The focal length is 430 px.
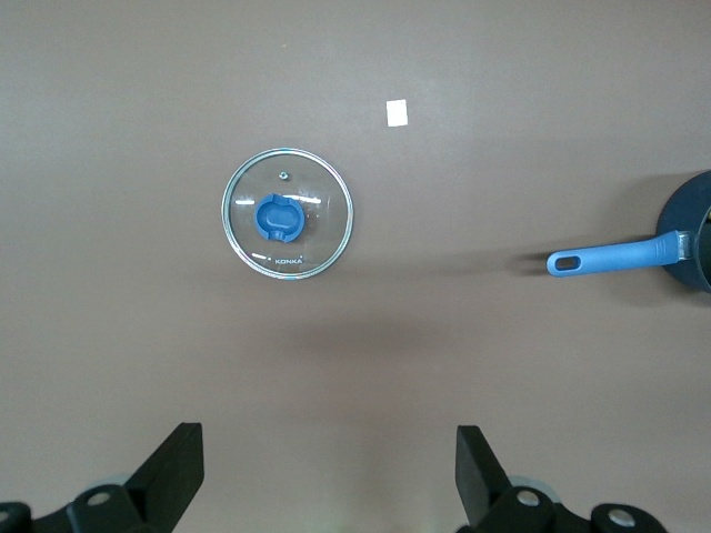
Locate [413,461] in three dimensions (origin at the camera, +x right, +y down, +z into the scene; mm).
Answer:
(81, 281, 634)

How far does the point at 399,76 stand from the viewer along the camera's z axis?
524 millimetres

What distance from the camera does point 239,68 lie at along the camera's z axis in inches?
20.84

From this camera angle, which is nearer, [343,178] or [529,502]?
[529,502]

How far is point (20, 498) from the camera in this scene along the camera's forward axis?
67.7cm

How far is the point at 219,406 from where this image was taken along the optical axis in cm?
63.0

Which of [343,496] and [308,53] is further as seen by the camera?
[343,496]

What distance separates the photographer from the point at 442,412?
61.6 cm

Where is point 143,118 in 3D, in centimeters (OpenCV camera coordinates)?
(-27.5, -19.6, 54.7)

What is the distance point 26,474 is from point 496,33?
92.4 cm

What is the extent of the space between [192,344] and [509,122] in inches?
20.45

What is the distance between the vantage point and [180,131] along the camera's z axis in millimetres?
549

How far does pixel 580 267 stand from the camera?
19.15 inches

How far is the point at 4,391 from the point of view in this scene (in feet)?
2.096

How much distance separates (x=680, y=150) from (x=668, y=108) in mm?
55

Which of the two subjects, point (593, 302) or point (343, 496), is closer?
point (593, 302)

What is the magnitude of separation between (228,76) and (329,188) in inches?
7.30

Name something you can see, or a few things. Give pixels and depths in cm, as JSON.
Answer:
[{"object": "small white tag", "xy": [397, 111], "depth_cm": 53.3}]
